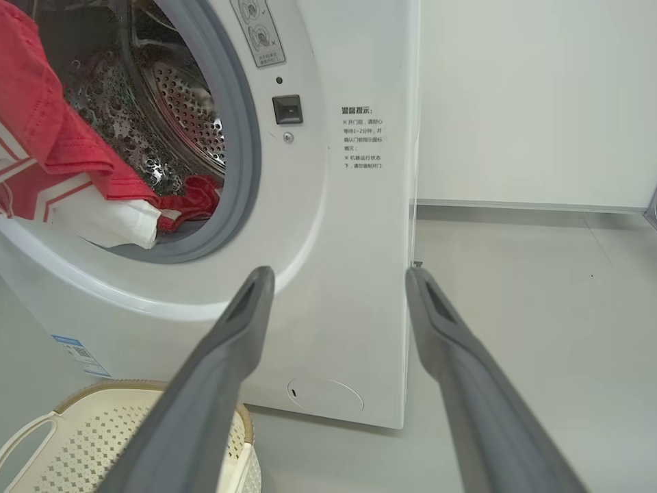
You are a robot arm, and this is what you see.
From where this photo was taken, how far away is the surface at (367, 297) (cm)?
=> approximately 32.3 centimetres
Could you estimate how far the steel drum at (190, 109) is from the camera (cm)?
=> approximately 62.0 centimetres
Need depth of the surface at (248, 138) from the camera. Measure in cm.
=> approximately 26.9 centimetres
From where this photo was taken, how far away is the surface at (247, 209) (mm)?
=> approximately 313 millimetres
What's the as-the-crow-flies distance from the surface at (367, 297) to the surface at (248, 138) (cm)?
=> approximately 17.7 centimetres
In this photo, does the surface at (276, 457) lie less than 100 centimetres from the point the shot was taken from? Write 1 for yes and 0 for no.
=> 1
